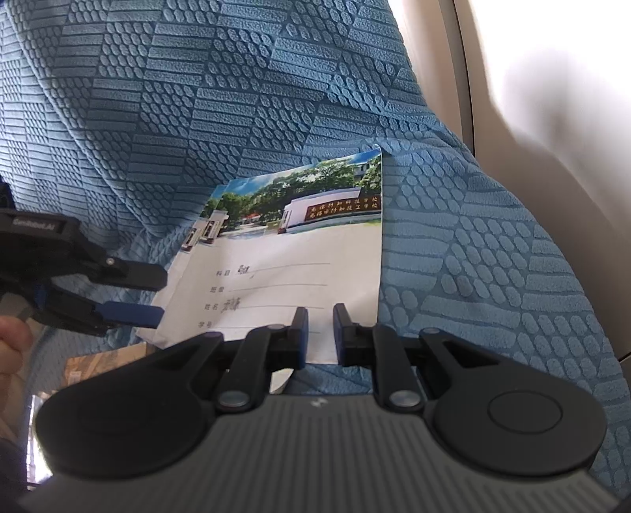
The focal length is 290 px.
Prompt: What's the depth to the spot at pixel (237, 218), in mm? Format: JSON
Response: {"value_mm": 297}

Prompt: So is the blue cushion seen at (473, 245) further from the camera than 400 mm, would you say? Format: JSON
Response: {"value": false}

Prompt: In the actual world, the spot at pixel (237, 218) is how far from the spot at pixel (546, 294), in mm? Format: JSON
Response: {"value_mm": 284}

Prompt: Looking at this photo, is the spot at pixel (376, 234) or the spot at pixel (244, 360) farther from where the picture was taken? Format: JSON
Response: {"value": "spot at pixel (376, 234)"}

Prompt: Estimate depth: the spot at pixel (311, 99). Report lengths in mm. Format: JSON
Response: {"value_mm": 269}

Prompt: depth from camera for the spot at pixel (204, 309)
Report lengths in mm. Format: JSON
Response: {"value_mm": 243}

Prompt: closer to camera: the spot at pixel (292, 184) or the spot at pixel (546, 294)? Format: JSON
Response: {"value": "spot at pixel (546, 294)"}

